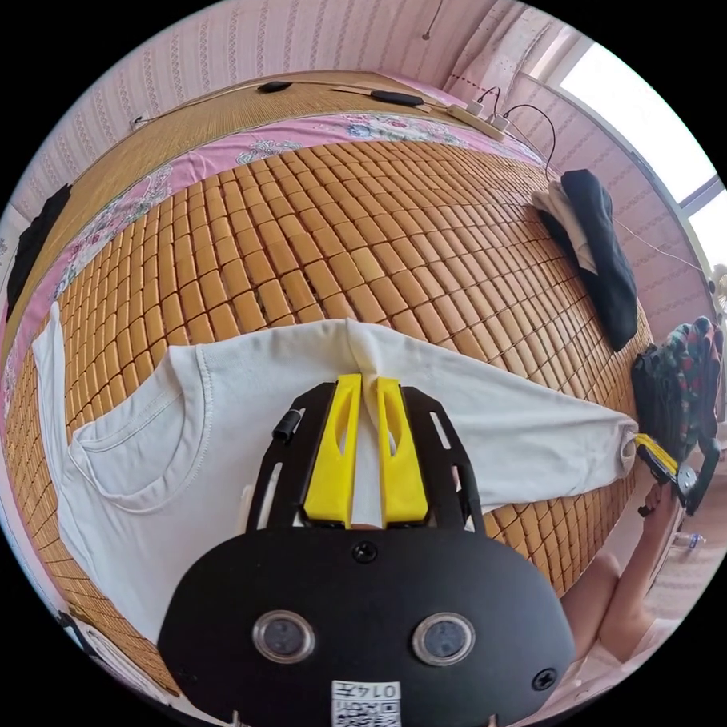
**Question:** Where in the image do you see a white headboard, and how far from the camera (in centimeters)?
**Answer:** No white headboard in view.

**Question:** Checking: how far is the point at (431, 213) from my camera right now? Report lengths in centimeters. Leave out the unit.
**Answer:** 25.0

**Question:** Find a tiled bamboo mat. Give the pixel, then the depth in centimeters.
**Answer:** (307, 239), 21.2 centimeters

